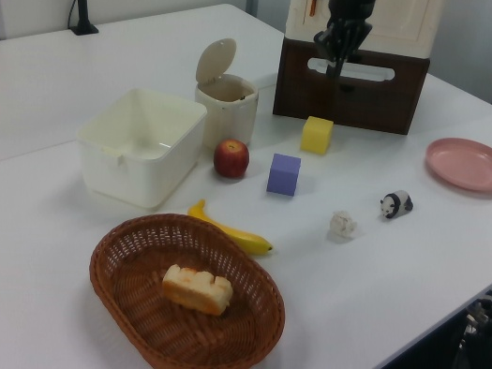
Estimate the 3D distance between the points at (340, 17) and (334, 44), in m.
0.07
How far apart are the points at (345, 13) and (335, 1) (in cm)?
2.5
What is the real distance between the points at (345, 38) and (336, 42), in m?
0.02
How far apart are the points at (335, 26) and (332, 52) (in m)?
0.05
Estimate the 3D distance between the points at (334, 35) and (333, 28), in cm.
1.4
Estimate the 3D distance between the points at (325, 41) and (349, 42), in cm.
6.8
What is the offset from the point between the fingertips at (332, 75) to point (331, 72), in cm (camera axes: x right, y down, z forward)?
-0.5, -0.3, -2.1
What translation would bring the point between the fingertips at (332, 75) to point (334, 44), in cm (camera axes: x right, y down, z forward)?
-0.5, -4.7, -5.1
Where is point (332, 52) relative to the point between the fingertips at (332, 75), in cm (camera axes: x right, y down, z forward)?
-1.0, -3.0, -6.5
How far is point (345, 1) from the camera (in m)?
0.91
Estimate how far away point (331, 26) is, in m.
0.95
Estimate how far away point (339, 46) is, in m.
0.98
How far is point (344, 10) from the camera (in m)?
0.92
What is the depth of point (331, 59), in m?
0.98
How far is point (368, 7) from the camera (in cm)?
92.3
